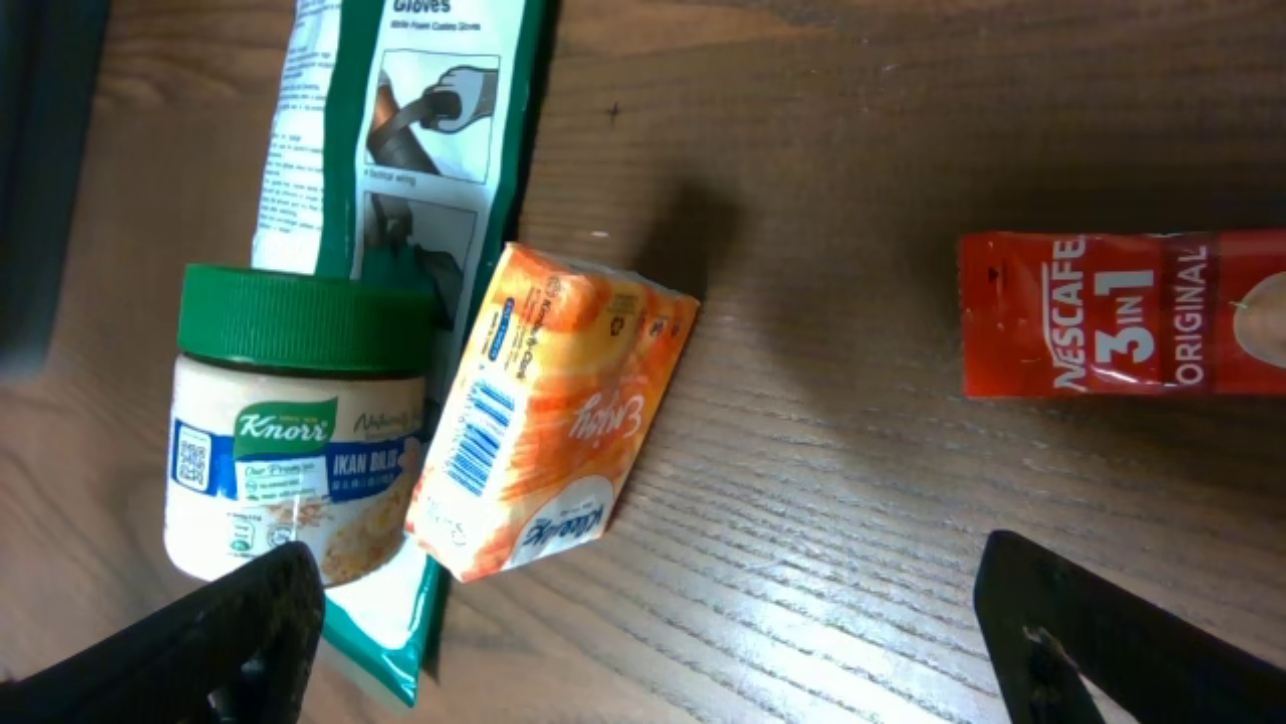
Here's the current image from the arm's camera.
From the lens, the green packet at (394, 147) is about 8.5 inches away.
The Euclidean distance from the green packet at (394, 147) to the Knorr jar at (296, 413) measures 3.8 inches.
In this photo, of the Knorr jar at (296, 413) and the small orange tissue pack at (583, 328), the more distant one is the Knorr jar.
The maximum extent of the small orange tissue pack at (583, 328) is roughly 3.0 inches.
